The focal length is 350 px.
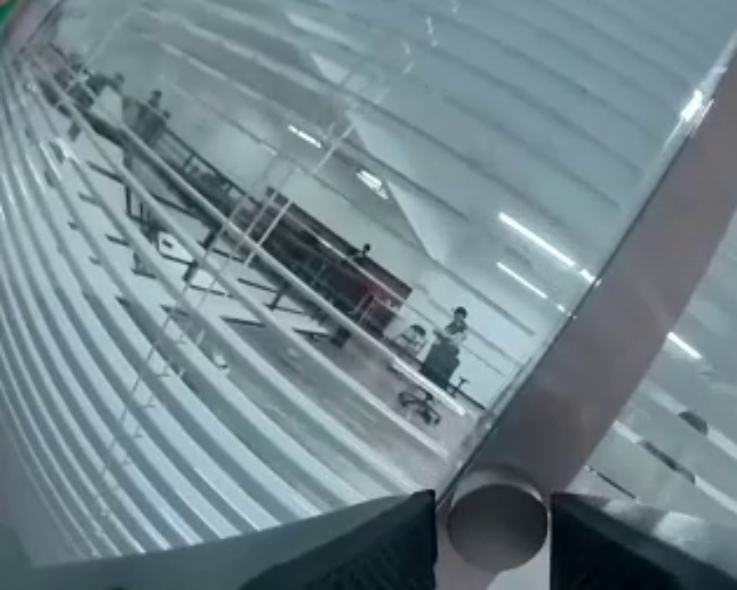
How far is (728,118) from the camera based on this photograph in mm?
78

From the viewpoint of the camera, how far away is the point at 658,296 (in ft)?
0.27

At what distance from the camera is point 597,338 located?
0.09 m

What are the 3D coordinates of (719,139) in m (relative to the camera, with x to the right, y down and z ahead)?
(0.118, -0.060, 0.079)

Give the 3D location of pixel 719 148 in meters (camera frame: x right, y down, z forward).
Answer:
(0.117, -0.056, 0.079)

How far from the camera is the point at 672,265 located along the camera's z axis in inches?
3.26

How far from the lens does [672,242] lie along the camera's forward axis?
0.274ft

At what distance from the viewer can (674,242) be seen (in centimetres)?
8.3

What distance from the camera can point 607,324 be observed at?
0.291 feet

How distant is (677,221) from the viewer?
0.08 metres

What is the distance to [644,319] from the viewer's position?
0.277ft
